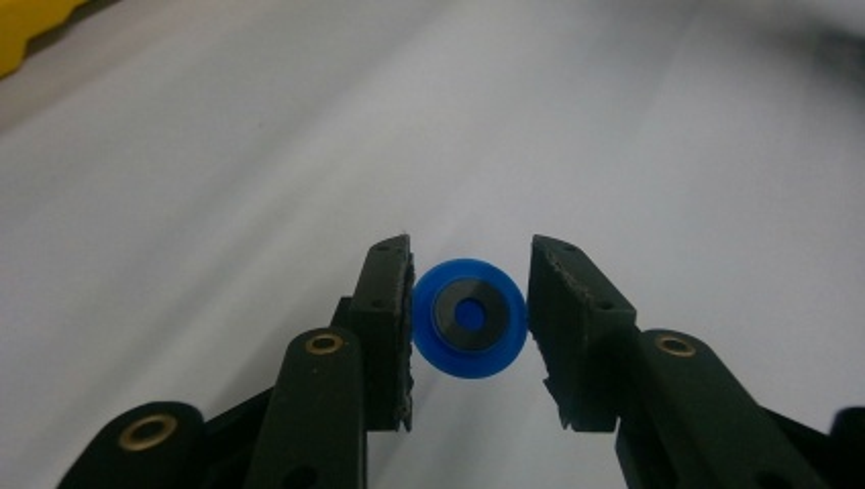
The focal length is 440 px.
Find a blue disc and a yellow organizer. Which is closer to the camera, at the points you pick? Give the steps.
Blue disc: pixel (470, 304), depth ≈ 9.0 cm
Yellow organizer: pixel (23, 29), depth ≈ 17.3 cm
Comparison: 9.0 < 17.3
Closer to the camera: blue disc
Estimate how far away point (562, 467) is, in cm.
13.8
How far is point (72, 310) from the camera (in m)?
0.138
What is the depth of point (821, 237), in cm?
20.3
